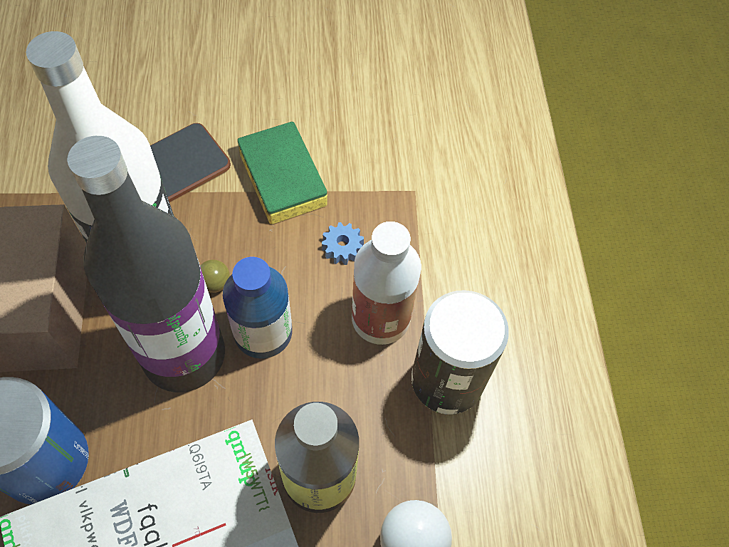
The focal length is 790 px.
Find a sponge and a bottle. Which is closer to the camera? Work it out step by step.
Sponge: at (282, 172), depth ≈ 78.3 cm
Bottle: at (317, 456), depth ≈ 55.0 cm
Depths: 55.0 < 78.3
Closer to the camera: bottle
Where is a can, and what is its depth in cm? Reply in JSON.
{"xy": [37, 444], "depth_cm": 56.7}
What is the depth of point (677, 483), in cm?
143.8
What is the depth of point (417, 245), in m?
0.78
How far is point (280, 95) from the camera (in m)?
0.86
